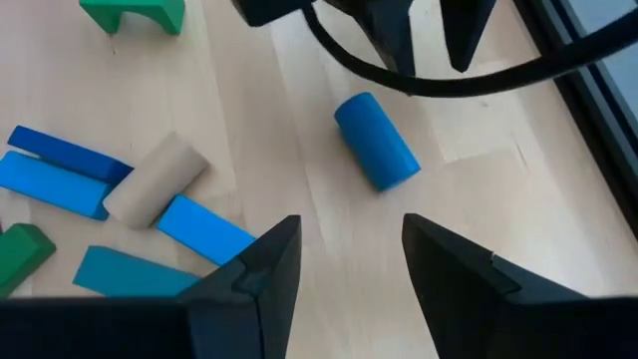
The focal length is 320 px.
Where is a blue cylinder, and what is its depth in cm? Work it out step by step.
Pixel: (376, 142)
Endpoints: (348, 100), (400, 182)
Apparent size = sqrt((400 - 348)^2 + (182 - 100)^2) = 97 px
Physical size ≈ 6.3 cm
Distance from the camera = focal length * physical size / apparent size = 320 * 6.3 / 97 = 20.8 cm
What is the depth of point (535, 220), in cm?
20.9
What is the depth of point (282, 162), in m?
0.225
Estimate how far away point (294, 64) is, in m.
0.246
